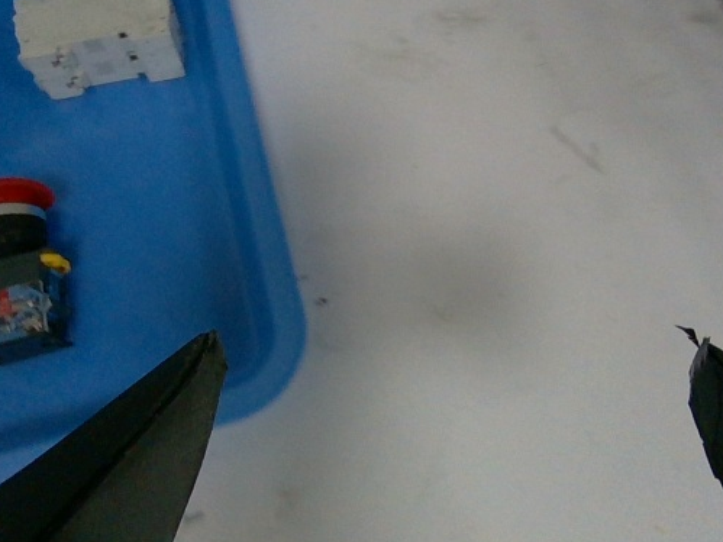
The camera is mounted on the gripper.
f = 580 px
the button at pixel x=7, y=260 forward offset from fingertips along the gripper's pointing direction: 12.4 centimeters
